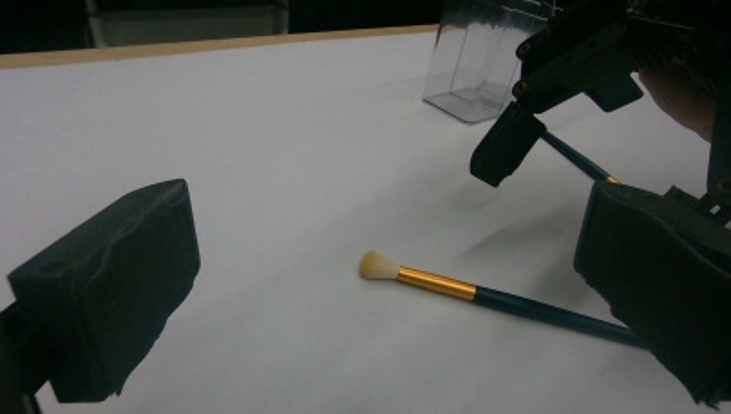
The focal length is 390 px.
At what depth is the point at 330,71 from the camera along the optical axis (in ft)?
1.316

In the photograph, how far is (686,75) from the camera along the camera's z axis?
0.164 metres

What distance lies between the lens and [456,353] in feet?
0.520

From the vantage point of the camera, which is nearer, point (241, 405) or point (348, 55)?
point (241, 405)

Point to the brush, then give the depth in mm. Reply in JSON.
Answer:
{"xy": [484, 293], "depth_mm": 178}

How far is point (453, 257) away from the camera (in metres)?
0.204

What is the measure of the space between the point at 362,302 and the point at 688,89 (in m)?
0.164

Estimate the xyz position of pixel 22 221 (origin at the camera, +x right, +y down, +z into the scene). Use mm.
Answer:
(-160, 7, 179)

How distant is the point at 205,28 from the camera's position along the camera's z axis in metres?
1.532

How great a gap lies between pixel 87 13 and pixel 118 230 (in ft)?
5.560

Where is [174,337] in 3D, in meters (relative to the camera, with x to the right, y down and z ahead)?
(-0.072, 0.049, 0.145)

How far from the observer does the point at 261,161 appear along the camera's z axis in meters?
0.251

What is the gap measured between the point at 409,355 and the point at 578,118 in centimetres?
34.0

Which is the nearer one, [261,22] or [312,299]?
[312,299]

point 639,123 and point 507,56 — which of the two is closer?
point 507,56

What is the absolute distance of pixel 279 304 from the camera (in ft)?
0.541

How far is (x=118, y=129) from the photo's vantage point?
258 millimetres

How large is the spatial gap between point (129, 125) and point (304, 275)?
0.178m
